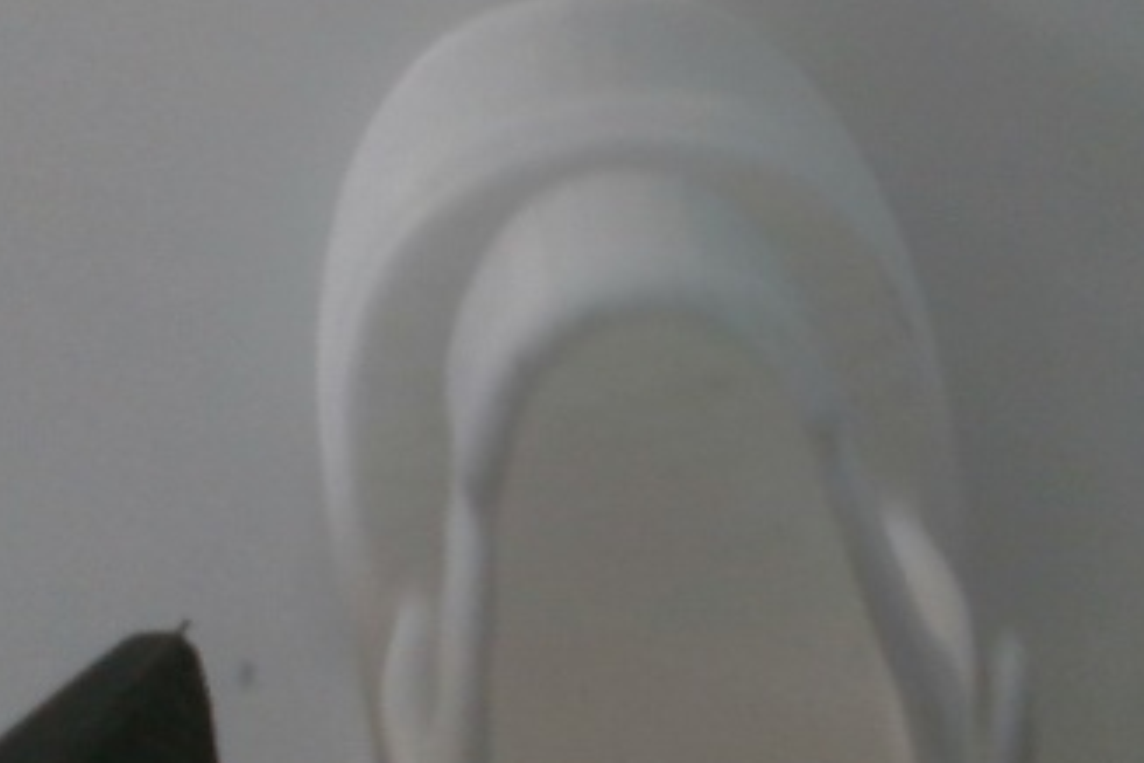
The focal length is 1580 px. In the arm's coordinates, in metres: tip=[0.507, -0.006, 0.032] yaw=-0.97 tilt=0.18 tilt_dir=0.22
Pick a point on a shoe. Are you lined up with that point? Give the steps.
Shoe: pixel (652, 467)
Spot straight below the gripper: (691, 603)
Offset right in the picture ≈ -0.003 m
Offset up in the picture ≈ 0.013 m
Picture right, in the arm's axes = (cos(yaw), sin(yaw)) = (cos(-0.97), sin(-0.97)) = (0.565, -0.825)
Picture up, in the arm's axes = (-sin(yaw), cos(yaw)) = (0.825, 0.565)
Move = offset right · picture right + offset up · picture up = -0.003 · (0.565, -0.825) + 0.013 · (0.825, 0.565) = (0.009, 0.010) m
Target = tip + move = (0.507, -0.006) + (0.009, 0.010) = (0.516, 0.004) m
Distance to move = √(0.009² + 0.010²) = 0.013 m
Lined up (within 0.02 m)? 0.013 < 0.02, so yes
